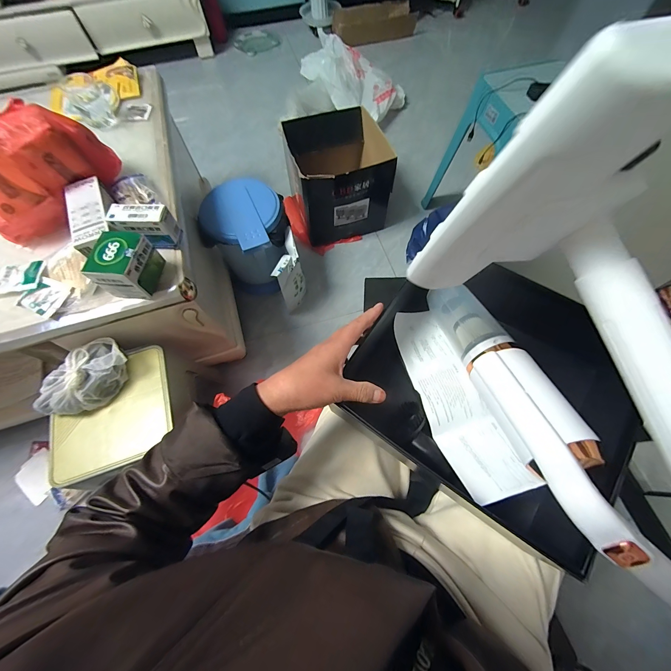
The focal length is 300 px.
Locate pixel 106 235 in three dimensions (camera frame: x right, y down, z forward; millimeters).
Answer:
(-394, -172, 513)

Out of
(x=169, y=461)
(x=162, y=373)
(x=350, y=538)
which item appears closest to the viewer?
(x=169, y=461)

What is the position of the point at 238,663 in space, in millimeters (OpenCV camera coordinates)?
(-51, 171, 155)

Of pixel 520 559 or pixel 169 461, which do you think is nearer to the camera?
pixel 169 461

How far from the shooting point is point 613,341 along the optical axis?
0.685 feet

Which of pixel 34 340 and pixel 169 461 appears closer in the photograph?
pixel 169 461

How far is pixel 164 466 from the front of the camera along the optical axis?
0.964 ft

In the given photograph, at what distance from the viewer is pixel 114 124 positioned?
773 millimetres

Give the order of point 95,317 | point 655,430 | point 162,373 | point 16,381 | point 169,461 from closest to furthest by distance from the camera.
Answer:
point 655,430 → point 169,461 → point 95,317 → point 162,373 → point 16,381

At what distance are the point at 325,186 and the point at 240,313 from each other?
500mm

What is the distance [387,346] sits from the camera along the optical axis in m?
0.459

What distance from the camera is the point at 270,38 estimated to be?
1845 millimetres

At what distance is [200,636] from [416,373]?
1.129 feet

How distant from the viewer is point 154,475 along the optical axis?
293 millimetres

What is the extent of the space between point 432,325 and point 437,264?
0.744ft

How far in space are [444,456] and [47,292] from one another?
72.5 centimetres

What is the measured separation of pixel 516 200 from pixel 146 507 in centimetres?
39.3

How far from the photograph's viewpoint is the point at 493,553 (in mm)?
376

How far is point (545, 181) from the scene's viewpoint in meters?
0.159

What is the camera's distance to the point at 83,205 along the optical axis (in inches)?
22.14

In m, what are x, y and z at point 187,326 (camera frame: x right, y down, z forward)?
(-0.352, -0.022, 0.711)

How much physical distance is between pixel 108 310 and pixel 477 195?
2.086 feet

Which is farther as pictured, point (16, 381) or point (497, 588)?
point (16, 381)
